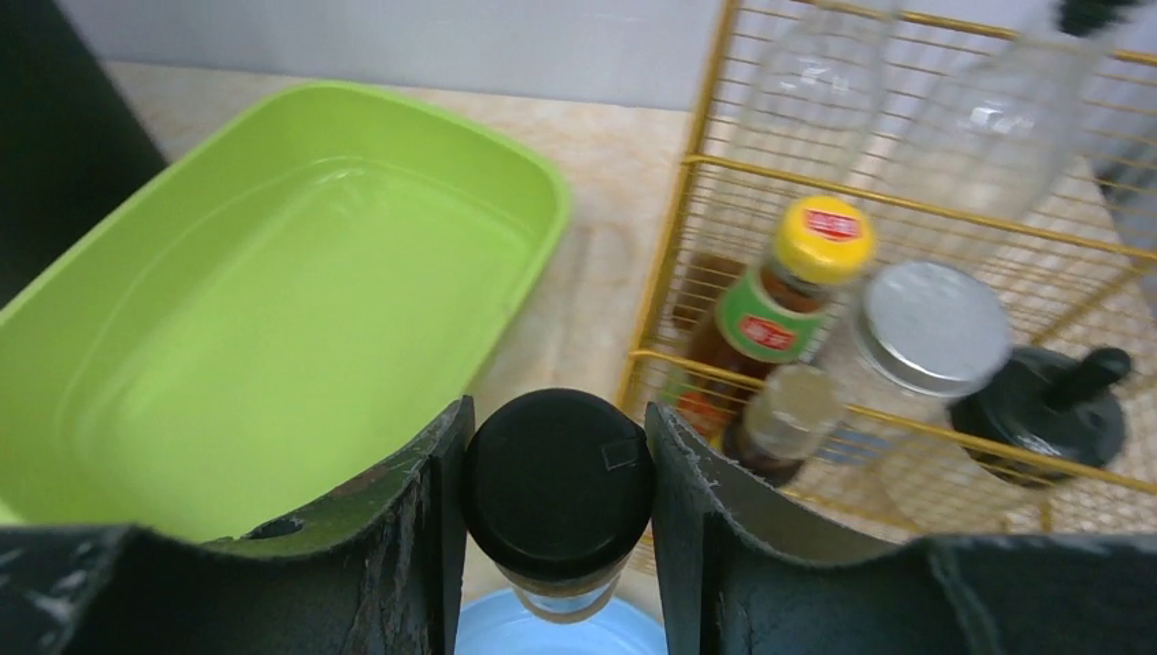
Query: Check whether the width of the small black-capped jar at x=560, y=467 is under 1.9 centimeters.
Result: nope
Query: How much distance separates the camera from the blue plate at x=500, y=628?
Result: 33.4 centimeters
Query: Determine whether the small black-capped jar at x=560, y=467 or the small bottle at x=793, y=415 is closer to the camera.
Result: the small black-capped jar
